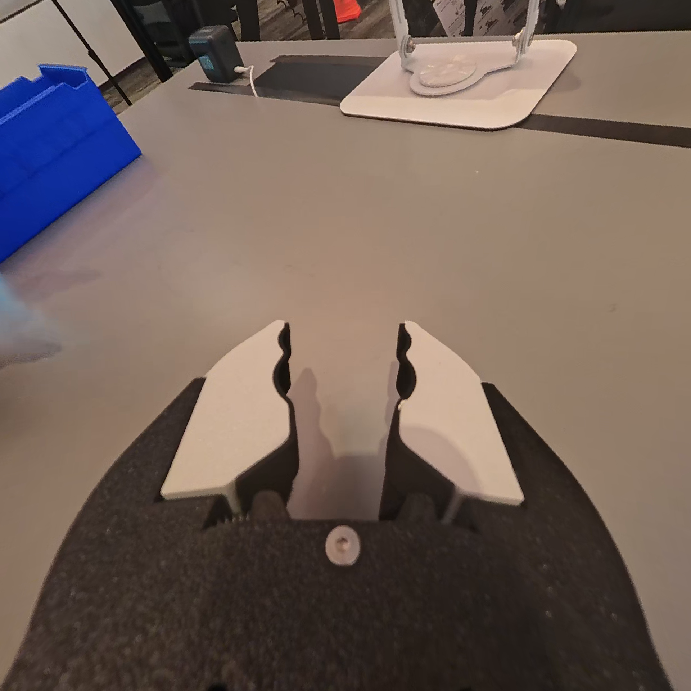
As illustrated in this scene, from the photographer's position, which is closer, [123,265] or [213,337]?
[213,337]

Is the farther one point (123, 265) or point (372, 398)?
point (123, 265)

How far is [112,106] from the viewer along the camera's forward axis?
128.42 inches

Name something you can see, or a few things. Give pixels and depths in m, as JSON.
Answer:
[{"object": "grey counter", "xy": [374, 224], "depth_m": 0.260}, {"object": "blue bin", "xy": [56, 157], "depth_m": 0.386}]

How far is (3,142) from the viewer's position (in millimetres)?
345

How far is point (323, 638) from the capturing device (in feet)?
0.130

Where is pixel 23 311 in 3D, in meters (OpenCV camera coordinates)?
(-0.365, -0.039, 0.329)

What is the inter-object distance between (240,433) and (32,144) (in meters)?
0.543

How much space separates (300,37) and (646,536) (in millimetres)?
4128

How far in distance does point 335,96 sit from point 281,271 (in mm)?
307

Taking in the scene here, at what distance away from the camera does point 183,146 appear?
43.8cm

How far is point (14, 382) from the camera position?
27.6cm

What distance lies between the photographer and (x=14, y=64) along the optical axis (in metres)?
3.035

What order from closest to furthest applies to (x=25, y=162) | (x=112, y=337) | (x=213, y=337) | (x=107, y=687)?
(x=107, y=687) → (x=213, y=337) → (x=112, y=337) → (x=25, y=162)

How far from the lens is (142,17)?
1773 mm

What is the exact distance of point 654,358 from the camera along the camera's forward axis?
15.8cm

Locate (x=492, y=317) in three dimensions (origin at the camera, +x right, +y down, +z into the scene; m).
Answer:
(0.097, -0.018, 0.191)

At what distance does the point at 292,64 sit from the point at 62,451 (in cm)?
62.6
